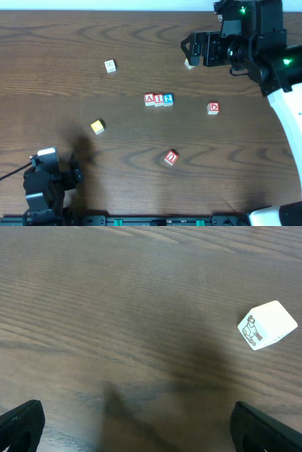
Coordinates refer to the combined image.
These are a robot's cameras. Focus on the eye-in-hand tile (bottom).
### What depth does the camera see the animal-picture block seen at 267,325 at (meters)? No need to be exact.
From the lens, the animal-picture block seen at 267,325 is about 0.18 meters away.

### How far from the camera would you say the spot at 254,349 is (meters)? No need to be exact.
In this image, the depth of the spot at 254,349 is roughly 0.20 meters.

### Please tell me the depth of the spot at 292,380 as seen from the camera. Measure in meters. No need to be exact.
In camera coordinates, the spot at 292,380 has a depth of 0.19 meters.

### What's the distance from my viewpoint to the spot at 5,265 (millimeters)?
The range from the camera to the spot at 5,265 is 238 millimeters.

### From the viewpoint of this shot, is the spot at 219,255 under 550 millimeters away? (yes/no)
yes

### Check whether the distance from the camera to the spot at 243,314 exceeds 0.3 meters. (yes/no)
no

